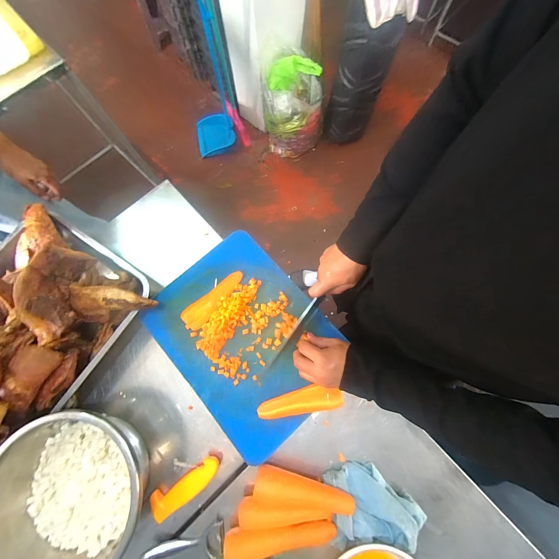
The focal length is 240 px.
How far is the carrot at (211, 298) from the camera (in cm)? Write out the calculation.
Edges: (185, 326), (240, 271)
True size: about 16.9 cm
Apparent size = sqrt((240 - 185)^2 + (326 - 271)^2) = 78 px
Distance = focal length * true size / apparent size = 240 * 16.9 / 78 = 52.0 cm
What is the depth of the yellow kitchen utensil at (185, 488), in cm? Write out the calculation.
Edges: (151, 512), (220, 459)
True size: about 16.2 cm
Apparent size = sqrt((220 - 151)^2 + (512 - 459)^2) = 87 px
Distance = focal length * true size / apparent size = 240 * 16.2 / 87 = 44.7 cm
